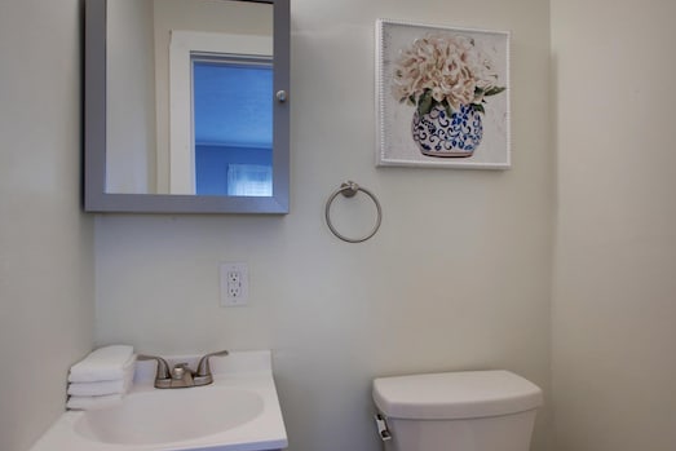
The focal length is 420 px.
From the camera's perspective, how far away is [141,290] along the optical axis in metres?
1.17

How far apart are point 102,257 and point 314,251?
23.3 inches

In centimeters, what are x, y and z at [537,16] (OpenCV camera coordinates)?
(67, -71, 144)

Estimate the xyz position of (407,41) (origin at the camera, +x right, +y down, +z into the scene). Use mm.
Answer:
(214, -568, 1302)

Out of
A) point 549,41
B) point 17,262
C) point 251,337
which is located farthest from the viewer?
point 549,41

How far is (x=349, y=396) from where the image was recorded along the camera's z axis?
51.2 inches

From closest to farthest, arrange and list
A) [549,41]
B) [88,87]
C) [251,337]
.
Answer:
[88,87] < [251,337] < [549,41]

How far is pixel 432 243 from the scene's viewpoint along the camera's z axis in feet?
4.46

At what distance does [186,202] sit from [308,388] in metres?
0.65

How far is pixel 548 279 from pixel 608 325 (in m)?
0.24

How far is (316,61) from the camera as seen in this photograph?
1262mm

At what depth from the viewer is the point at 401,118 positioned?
1.30 meters

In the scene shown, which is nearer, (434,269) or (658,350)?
(658,350)

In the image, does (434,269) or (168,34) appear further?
(434,269)

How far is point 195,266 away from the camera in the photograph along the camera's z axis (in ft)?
3.92

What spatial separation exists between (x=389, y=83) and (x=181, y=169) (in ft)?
2.19

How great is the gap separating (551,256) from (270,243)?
0.93 m

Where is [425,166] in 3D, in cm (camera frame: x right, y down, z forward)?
(27, -19, 133)

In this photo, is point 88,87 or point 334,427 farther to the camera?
point 334,427

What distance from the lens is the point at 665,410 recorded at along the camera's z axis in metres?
1.09

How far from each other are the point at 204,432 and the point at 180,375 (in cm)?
16

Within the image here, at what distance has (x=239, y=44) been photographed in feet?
3.76

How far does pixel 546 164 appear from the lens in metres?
1.45
